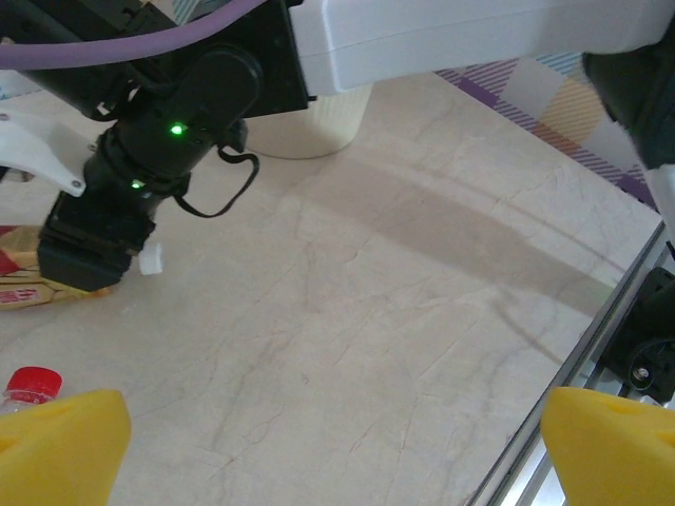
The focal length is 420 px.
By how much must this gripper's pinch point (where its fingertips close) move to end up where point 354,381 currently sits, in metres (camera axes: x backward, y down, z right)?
(-0.287, 0.081, 0.021)

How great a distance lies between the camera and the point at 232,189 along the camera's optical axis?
505 millimetres

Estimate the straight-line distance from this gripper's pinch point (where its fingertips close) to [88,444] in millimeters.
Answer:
49

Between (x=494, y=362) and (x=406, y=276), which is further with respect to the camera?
(x=406, y=276)

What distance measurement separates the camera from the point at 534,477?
13.91 inches

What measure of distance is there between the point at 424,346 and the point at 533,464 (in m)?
0.14

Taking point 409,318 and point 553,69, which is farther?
point 553,69

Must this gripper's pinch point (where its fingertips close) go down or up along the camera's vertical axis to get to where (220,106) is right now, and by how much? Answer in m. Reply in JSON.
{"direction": "up", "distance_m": 0.115}

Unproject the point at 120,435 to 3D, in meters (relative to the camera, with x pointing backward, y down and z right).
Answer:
(-0.090, 0.040, -0.046)

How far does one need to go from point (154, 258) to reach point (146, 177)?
114 millimetres

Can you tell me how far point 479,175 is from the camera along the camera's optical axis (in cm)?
60.9

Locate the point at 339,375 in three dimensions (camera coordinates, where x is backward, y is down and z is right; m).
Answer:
(-0.381, 0.112, 0.007)

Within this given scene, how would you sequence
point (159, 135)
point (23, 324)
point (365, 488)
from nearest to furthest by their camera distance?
point (159, 135) < point (365, 488) < point (23, 324)

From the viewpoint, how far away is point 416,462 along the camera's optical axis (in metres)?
0.35

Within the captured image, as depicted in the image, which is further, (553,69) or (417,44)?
(553,69)

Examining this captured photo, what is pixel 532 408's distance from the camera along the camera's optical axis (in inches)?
15.53

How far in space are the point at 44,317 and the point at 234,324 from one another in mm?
167

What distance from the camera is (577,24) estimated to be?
0.20m

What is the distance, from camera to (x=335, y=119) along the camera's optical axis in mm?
531

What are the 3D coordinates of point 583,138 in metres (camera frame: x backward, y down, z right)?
(-0.729, -0.206, 0.449)

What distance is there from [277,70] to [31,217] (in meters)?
0.37

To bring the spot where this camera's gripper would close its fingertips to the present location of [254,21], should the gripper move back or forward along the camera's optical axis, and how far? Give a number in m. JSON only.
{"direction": "forward", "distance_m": 0.103}

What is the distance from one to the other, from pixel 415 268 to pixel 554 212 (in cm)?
25.8

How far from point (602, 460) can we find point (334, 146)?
0.53 meters

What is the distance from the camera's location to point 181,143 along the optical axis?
0.25 metres

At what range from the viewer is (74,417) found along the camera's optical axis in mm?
74

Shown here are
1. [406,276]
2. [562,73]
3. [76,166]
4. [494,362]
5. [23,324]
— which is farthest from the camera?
[562,73]
